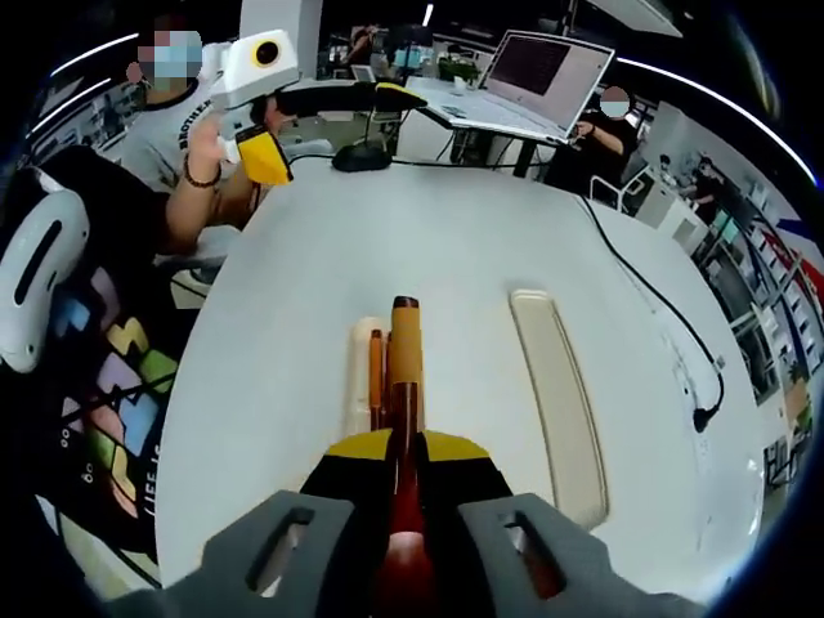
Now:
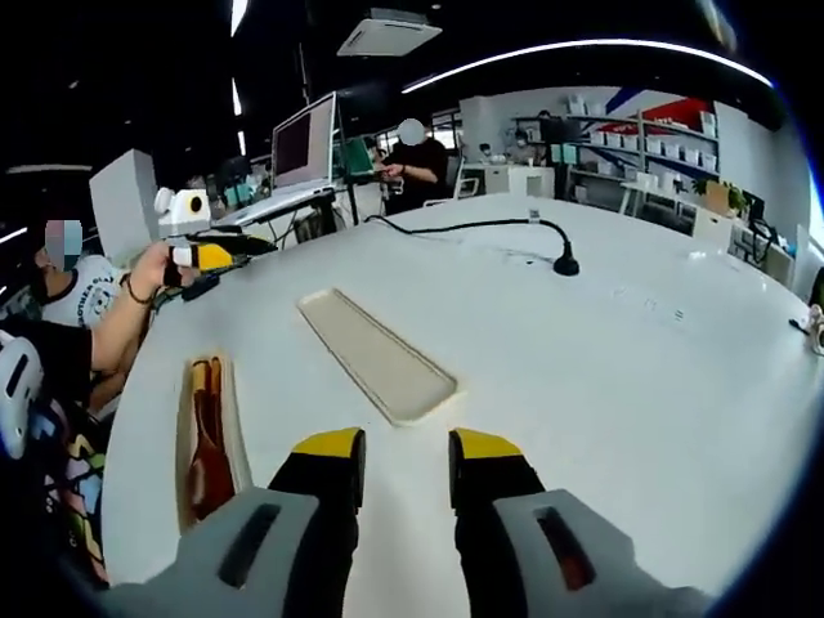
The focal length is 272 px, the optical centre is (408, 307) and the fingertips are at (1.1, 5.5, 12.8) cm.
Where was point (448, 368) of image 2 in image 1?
[610, 492]
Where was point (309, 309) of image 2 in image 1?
[521, 311]
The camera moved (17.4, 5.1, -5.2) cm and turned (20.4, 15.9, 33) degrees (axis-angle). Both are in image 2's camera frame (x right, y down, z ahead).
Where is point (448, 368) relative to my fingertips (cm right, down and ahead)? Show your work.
Same point in image 1: (610, 492)
Lens distortion: too large to triangulate
Depth ≈ 20.3 cm
Right of the camera ≈ 3.1 cm
Down from the camera ≈ 4.7 cm
Offset = (right, down, depth) − fingertips = (3.1, 4.7, 20.3) − (1.1, 5.5, 12.8) = (2.0, -0.8, 7.5) cm
Between the fingers? no
